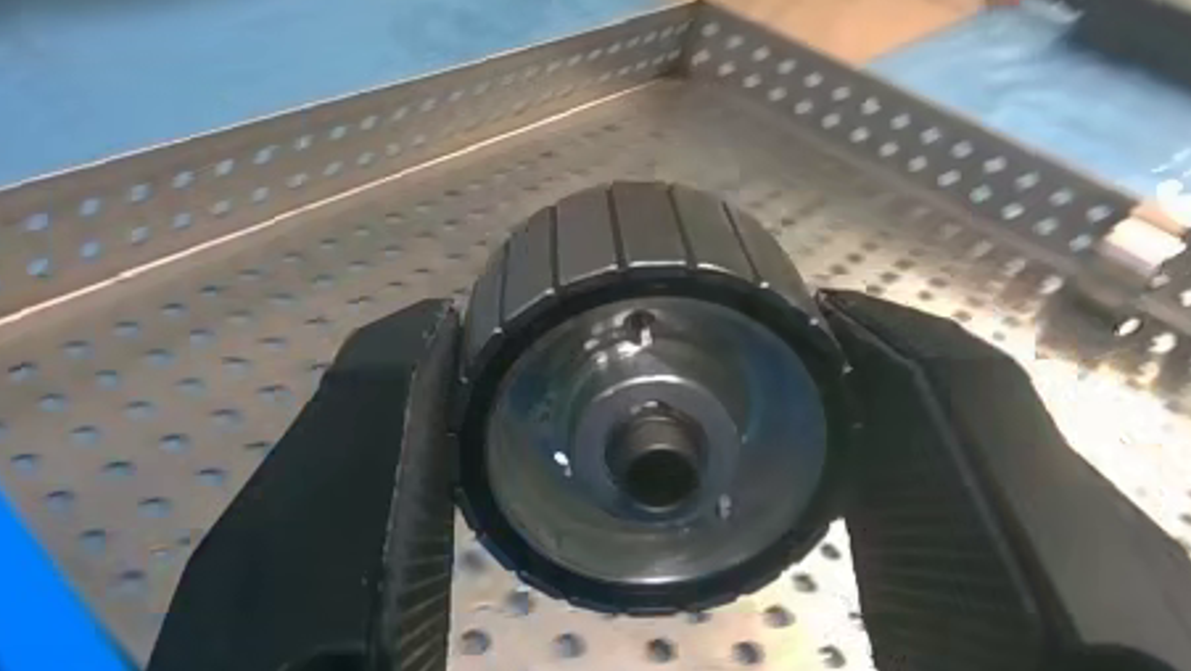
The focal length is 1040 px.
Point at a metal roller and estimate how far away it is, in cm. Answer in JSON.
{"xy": [653, 418], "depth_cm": 9.3}
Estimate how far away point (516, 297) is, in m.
0.097
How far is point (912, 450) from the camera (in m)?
0.082
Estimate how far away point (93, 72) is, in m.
0.413
